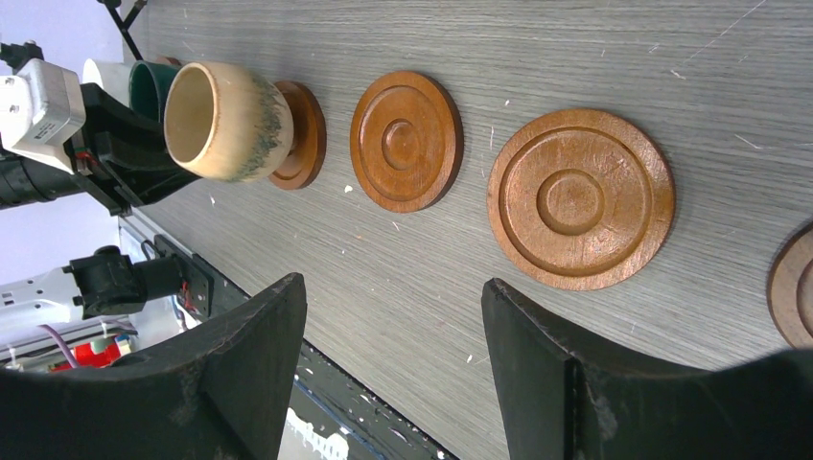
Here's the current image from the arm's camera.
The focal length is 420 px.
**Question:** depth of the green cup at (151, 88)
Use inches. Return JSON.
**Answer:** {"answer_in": 18.7}

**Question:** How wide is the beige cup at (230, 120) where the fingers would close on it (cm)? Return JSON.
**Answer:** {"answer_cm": 11.5}

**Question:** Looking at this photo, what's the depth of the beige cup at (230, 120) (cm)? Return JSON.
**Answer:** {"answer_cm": 33.2}

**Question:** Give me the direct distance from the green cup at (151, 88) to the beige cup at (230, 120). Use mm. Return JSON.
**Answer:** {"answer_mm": 223}

